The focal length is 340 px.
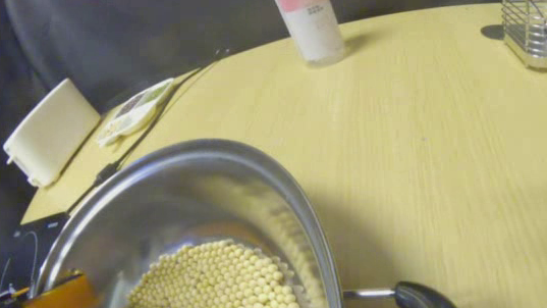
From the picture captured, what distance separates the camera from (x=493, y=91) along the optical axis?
0.250m

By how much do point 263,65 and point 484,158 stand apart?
384 mm

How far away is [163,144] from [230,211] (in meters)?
0.273

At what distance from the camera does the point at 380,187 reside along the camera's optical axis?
22.3cm

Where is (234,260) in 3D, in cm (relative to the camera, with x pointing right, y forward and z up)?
(-3.1, 22.4, -8.3)

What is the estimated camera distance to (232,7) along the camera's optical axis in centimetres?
56.5

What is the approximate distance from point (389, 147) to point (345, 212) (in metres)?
0.074

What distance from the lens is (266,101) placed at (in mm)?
400

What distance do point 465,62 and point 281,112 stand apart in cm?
21.2

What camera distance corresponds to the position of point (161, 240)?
0.826 ft

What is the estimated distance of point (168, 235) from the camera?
0.250 metres

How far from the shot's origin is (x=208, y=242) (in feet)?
0.803

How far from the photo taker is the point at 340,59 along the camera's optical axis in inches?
16.06

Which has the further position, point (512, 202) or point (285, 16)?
point (285, 16)

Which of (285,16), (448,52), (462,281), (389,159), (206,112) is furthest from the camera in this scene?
(206,112)

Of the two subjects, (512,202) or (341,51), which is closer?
(512,202)

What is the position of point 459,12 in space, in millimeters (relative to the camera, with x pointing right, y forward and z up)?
(268, 425, 276)

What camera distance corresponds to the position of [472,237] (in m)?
0.161

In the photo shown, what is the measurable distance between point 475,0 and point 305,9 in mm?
324

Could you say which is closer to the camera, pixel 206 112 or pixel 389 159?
pixel 389 159

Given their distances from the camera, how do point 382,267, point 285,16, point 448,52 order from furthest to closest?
point 285,16, point 448,52, point 382,267

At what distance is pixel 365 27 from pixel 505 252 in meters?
0.454

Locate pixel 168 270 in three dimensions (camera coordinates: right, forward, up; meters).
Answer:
(-0.095, 0.250, -0.102)
